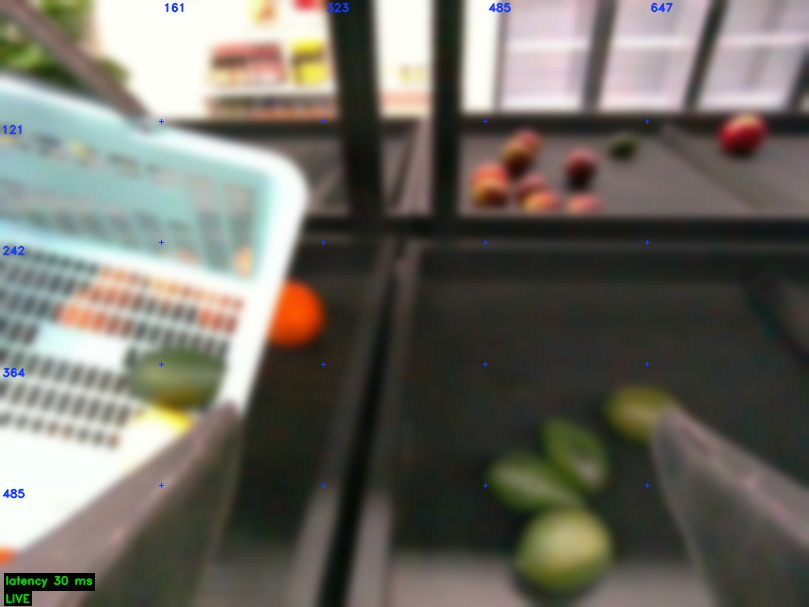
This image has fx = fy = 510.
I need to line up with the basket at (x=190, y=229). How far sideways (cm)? left: 20.6
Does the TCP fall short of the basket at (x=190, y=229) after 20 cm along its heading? yes
